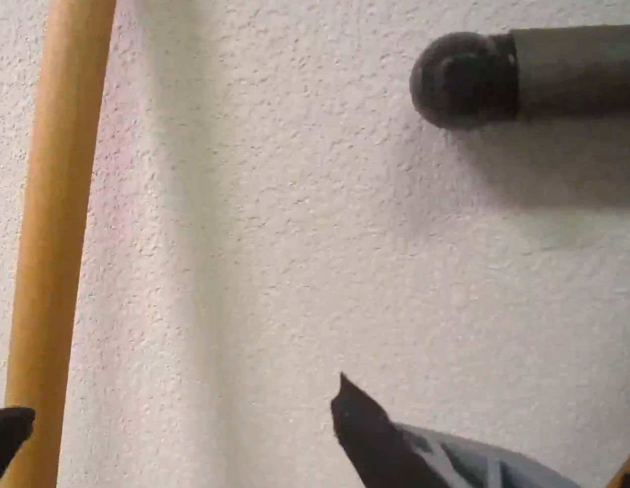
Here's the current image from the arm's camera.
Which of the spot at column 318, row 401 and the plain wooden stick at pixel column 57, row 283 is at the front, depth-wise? plain wooden stick at pixel column 57, row 283
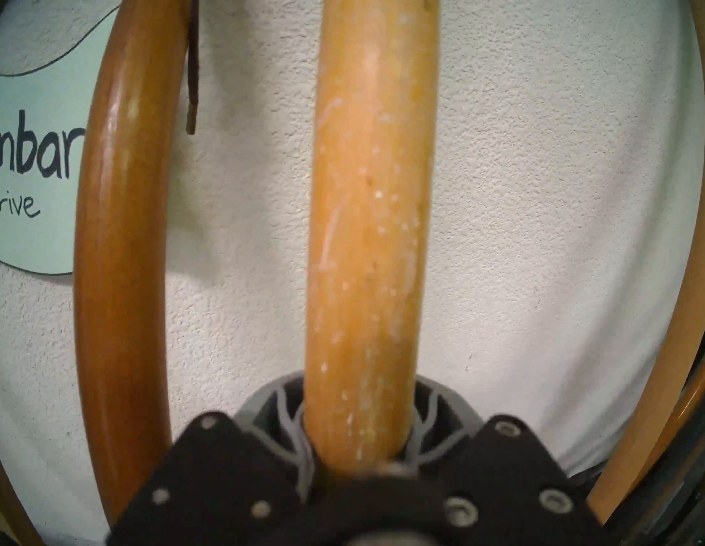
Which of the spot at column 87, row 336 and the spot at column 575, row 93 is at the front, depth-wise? spot at column 87, row 336
